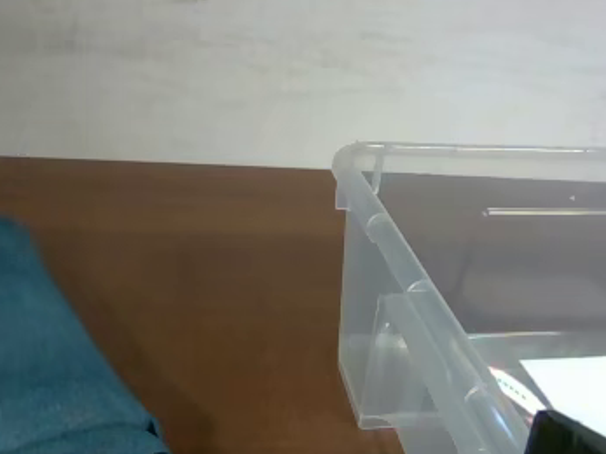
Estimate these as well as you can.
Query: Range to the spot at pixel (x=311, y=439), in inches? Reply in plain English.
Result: Seen from the camera, the spot at pixel (x=311, y=439) lies at a depth of 12.1 in.
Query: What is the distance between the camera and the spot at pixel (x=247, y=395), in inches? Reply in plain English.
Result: The distance from the camera to the spot at pixel (x=247, y=395) is 13.0 in.
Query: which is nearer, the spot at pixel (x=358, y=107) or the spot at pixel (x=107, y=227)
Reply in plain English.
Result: Of the spot at pixel (x=358, y=107) and the spot at pixel (x=107, y=227), nearest the camera position is the spot at pixel (x=107, y=227).
